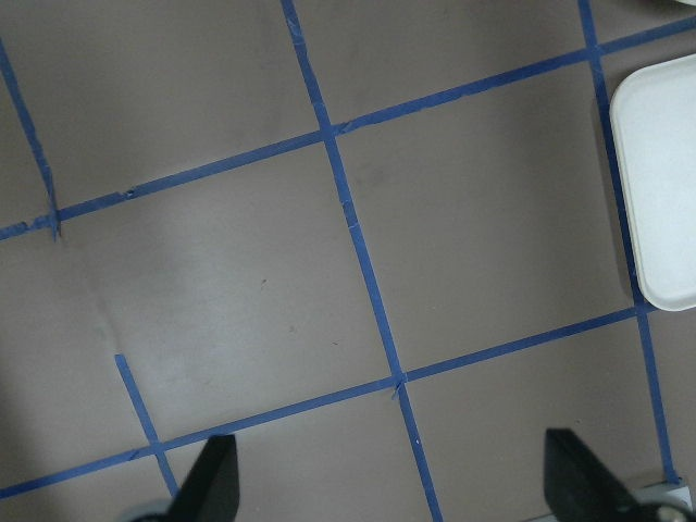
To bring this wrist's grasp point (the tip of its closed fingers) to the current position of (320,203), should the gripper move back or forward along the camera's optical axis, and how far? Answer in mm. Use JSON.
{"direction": "forward", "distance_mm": 292}

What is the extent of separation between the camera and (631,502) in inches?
4.35

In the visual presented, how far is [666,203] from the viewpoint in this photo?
457 mm

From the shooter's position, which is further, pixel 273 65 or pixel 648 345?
pixel 648 345

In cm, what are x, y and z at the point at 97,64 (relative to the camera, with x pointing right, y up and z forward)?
(-21.3, 16.5, 42.4)

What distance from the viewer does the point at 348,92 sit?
43.4 cm

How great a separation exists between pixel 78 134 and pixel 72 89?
0.121 ft

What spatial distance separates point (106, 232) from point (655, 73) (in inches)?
19.67

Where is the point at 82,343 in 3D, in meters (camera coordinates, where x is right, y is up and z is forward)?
(-0.250, -0.076, 0.470)

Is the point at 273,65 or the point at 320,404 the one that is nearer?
the point at 273,65

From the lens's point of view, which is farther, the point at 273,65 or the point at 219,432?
the point at 219,432

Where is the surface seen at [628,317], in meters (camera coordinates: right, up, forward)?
(0.263, -0.053, 0.479)

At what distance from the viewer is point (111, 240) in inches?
17.80

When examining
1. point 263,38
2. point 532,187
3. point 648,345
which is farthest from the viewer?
point 648,345

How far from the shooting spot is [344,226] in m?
0.456

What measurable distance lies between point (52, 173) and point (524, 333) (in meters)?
0.450

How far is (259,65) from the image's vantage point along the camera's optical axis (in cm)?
42.8

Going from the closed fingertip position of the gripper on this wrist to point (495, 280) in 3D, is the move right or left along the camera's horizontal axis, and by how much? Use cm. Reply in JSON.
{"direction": "right", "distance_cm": 12.3}

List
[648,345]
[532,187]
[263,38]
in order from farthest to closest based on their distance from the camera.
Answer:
[648,345] > [532,187] > [263,38]

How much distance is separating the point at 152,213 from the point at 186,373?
6.03 inches

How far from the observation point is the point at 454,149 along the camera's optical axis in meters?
0.445

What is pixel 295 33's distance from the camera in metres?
0.424

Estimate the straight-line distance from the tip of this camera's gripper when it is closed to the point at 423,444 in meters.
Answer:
0.366

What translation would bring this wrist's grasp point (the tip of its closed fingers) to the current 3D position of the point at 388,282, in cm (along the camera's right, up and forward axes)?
(2.4, 3.8, 30.7)

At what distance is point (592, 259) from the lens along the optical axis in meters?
0.467

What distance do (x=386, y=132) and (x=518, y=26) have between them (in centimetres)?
14.0

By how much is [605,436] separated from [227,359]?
0.380 meters
